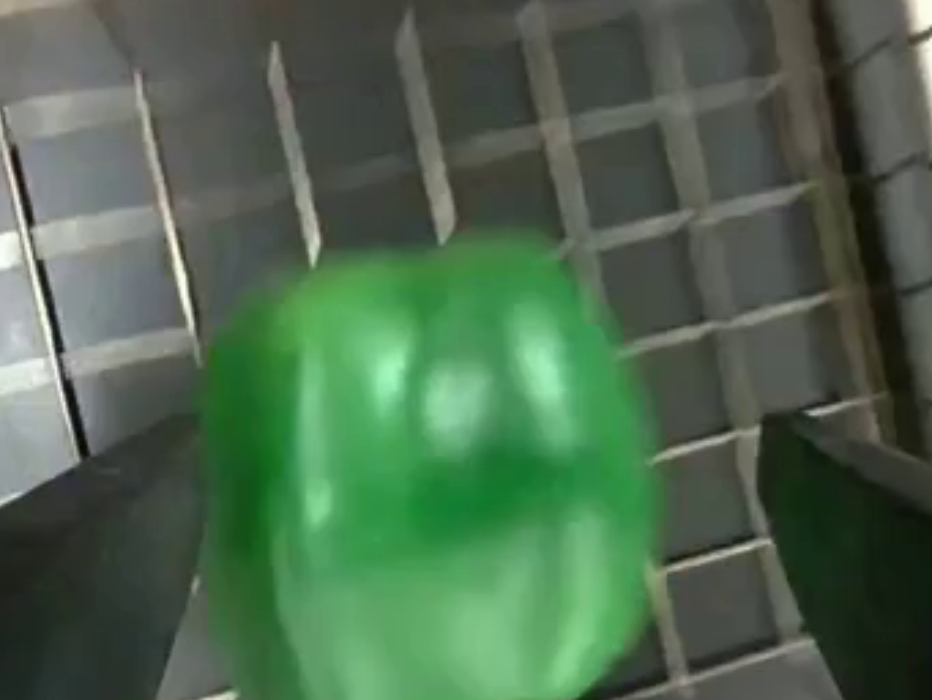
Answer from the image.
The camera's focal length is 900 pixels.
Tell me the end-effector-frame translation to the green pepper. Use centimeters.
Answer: 0.9 cm left; 1.2 cm down; 0.9 cm forward
